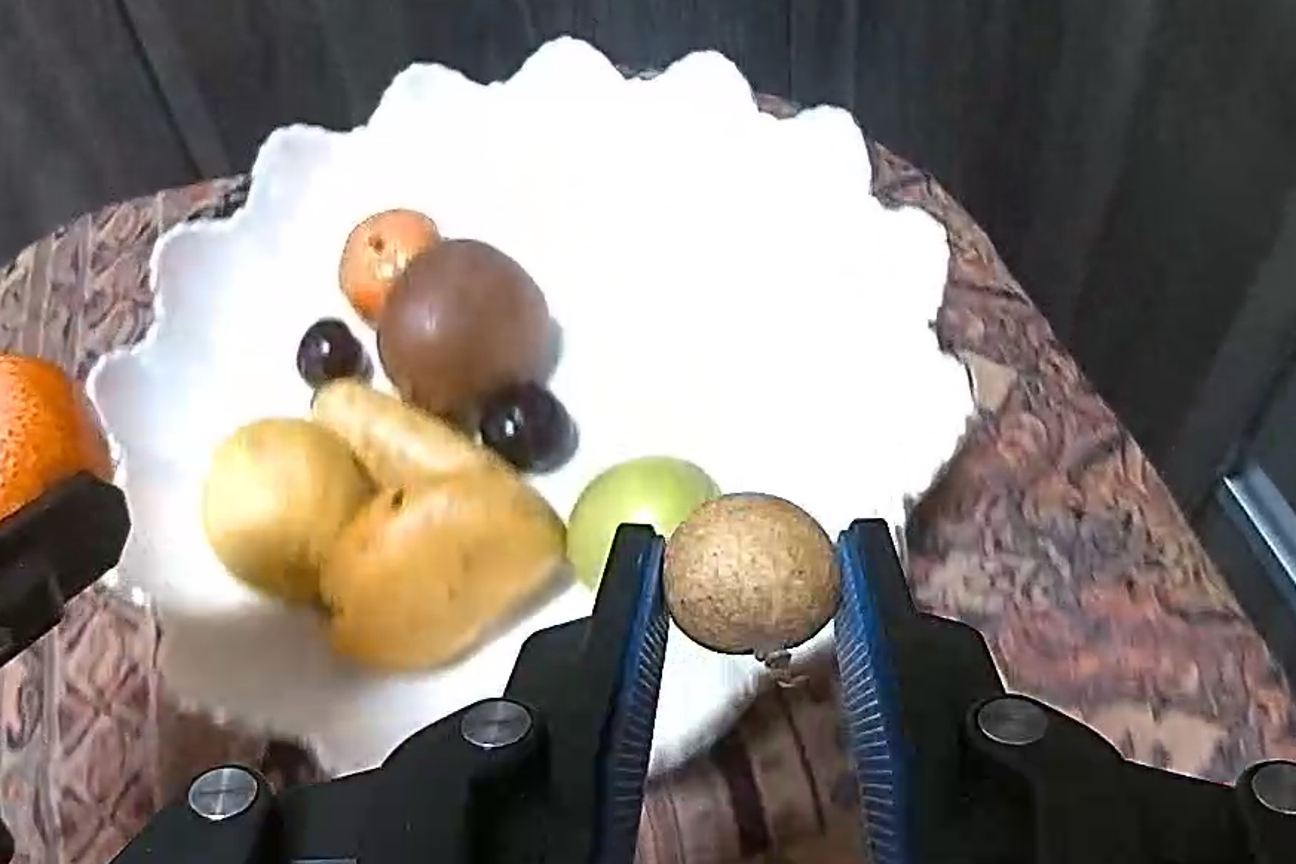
- Suppose a hand passes sideways just in front of the lens, blocking the small brown-yellow fruit at (747,569) earlier than the small round brown fruit at (466,327). From which side, right or left, did it enter?
= right
- A slot cut to match the width of the small round brown fruit at (466,327) is used for the small brown-yellow fruit at (747,569). Is the slot too narrow or too wide for it?
= too wide
- To focus on the small brown-yellow fruit at (747,569) instead of the small round brown fruit at (466,327), should a photographer set the lens nearer or farther?
= nearer
- Which of the small round brown fruit at (466,327) or the small brown-yellow fruit at (747,569) would throw a shadow covering less area if both stood equally far from a single light?
= the small brown-yellow fruit
- Suppose the small round brown fruit at (466,327) is pushed on its right side, camera view. Does it slide toward the small brown-yellow fruit at (747,569)?
= no
